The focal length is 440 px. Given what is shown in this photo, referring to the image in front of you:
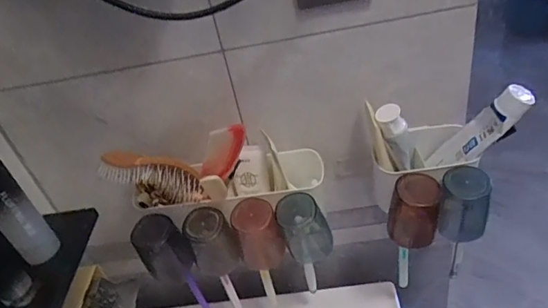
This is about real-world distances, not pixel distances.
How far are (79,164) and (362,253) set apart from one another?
485 mm

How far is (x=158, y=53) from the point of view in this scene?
20.98 inches

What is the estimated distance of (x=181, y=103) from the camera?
581 millimetres

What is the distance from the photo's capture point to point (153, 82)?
56.1cm

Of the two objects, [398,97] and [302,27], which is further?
[398,97]

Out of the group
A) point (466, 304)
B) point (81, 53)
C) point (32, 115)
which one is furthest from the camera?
point (466, 304)

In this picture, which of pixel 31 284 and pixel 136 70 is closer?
pixel 31 284

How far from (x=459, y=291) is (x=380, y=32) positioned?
4.224 feet

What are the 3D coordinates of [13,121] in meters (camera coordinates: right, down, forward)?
(-0.349, -0.043, 0.585)

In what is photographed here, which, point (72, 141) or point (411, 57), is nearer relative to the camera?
point (411, 57)

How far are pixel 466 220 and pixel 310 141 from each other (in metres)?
0.22

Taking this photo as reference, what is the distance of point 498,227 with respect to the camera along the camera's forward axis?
1661 mm

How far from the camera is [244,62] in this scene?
1.784ft

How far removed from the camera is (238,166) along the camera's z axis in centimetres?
59.4

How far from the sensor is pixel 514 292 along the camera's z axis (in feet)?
4.89

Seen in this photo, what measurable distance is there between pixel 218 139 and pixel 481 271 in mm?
1389

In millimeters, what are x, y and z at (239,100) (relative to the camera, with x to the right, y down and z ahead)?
(-46, -71, 574)

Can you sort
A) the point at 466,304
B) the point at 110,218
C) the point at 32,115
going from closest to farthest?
the point at 32,115, the point at 110,218, the point at 466,304

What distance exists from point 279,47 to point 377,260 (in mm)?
443

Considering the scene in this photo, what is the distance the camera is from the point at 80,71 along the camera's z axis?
0.54 meters

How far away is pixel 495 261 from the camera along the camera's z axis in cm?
155.9

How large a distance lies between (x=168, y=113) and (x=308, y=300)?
390 millimetres

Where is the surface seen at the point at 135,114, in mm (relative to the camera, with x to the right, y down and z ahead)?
(-186, -53, 586)
